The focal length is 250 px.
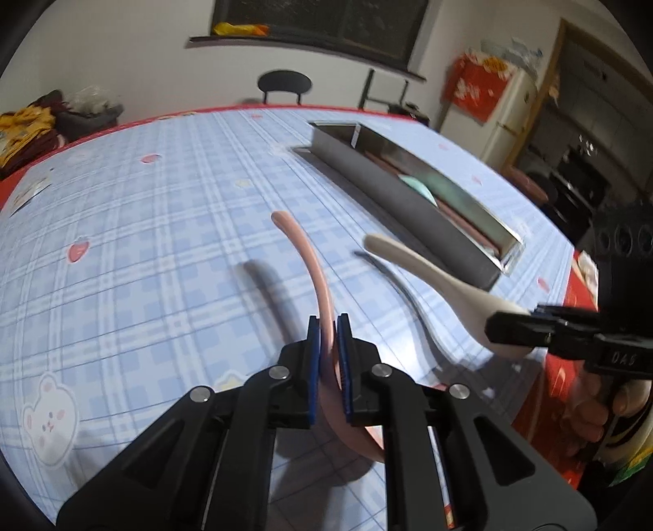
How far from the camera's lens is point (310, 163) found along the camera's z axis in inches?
11.50

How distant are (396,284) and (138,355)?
180mm

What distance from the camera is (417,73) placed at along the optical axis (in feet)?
4.477

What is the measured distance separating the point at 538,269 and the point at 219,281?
38.7cm

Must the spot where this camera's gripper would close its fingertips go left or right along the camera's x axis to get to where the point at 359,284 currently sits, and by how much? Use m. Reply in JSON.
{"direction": "right", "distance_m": 0.024}

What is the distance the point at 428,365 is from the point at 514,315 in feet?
0.206

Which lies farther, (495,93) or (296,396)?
(495,93)

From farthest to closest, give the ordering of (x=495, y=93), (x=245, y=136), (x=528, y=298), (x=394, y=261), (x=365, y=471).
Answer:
(x=495, y=93), (x=245, y=136), (x=528, y=298), (x=394, y=261), (x=365, y=471)

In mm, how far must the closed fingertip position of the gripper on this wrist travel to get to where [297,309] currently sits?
29

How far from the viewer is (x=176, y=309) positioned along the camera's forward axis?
13.1cm

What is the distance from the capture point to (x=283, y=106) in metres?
0.474

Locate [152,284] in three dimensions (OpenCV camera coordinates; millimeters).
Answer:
(-115, 15, 137)

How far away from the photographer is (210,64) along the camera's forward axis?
77.9cm

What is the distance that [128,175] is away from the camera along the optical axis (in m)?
0.209

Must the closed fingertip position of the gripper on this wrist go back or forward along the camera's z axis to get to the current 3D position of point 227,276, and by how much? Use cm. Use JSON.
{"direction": "forward", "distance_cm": 2.6}

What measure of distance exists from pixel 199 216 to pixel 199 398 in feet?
0.532

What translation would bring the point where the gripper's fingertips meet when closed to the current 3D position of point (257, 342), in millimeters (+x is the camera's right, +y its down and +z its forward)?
(-38, 10, 1)

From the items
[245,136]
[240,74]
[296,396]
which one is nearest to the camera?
[296,396]

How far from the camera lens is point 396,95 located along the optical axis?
1.432 meters

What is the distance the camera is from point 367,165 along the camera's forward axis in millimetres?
245

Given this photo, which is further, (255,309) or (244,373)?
(255,309)

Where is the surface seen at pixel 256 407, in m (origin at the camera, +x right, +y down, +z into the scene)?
(-0.020, 0.042, 0.063)

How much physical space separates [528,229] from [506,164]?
6.350 ft

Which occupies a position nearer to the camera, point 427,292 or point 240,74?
point 427,292

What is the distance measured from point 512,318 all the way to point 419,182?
20.4 cm

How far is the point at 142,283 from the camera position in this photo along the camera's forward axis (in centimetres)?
13.4

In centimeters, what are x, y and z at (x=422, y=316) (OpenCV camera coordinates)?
(6.9, 3.9, 16.9)
